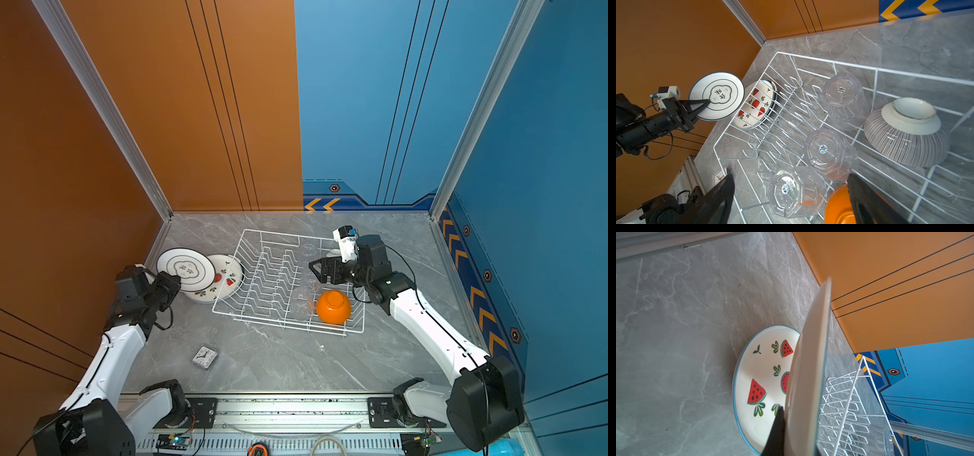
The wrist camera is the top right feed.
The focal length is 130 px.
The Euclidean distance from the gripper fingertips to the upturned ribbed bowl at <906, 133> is 19 centimeters.
